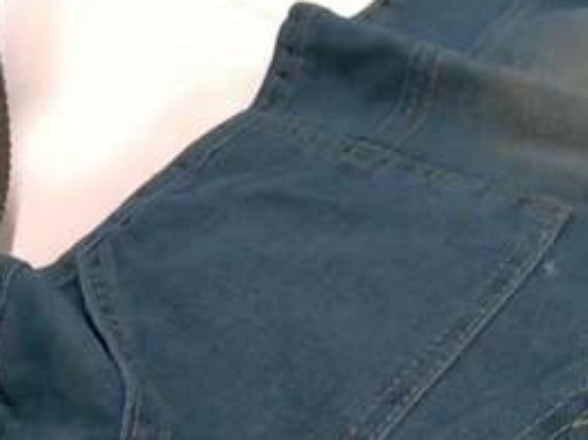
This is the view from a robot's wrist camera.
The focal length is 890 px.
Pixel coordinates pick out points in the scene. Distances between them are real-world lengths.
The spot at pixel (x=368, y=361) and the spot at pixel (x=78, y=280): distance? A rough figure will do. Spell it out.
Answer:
four inches
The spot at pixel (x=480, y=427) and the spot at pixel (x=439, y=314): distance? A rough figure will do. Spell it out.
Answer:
two inches
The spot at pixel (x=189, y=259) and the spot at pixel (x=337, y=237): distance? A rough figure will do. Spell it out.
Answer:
two inches
